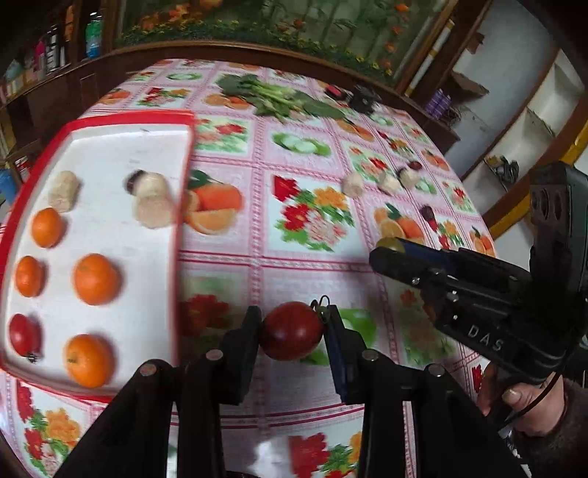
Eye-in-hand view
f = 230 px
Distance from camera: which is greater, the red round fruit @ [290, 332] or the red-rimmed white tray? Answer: red-rimmed white tray
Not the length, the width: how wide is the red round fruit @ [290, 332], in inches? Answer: 1.2
